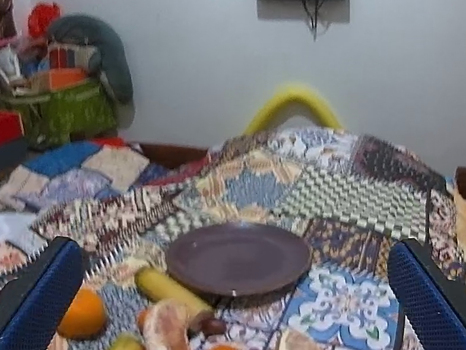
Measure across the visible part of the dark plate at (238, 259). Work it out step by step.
Real size ≈ 18.9 cm
Edge pixels: (166, 268), (311, 256)
Size in pixels = sqrt((311 - 166)^2 + (268 - 256)^2) = 145 px
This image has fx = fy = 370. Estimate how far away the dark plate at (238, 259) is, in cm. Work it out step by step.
Depth = focal length * real size / size in pixels = 370 * 18.9 / 145 = 48.2 cm
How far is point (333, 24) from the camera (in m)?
1.502
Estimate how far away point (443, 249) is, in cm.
49.6
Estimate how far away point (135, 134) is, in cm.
204.7
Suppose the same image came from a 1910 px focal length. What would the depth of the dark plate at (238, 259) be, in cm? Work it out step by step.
Depth = focal length * real size / size in pixels = 1910 * 18.9 / 145 = 249.0 cm
